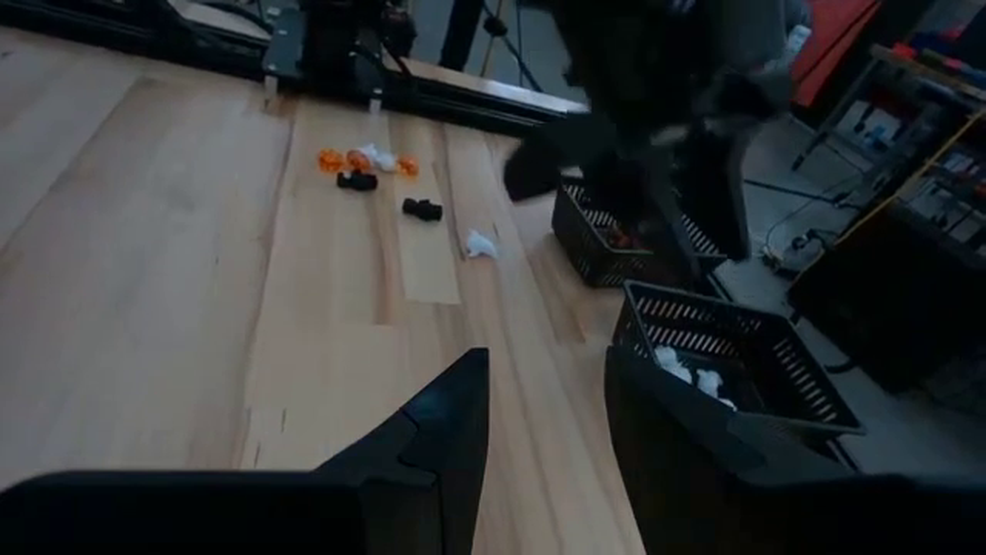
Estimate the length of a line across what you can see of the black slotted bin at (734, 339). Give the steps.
Actual size ~ 17.3 cm
Edge pixels: (624, 302), (844, 401)
Apparent size = sqrt((844 - 624)**2 + (401 - 302)**2) = 241 px
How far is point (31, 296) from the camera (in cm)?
26.5
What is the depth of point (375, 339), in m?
0.321
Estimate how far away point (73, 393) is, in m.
0.237
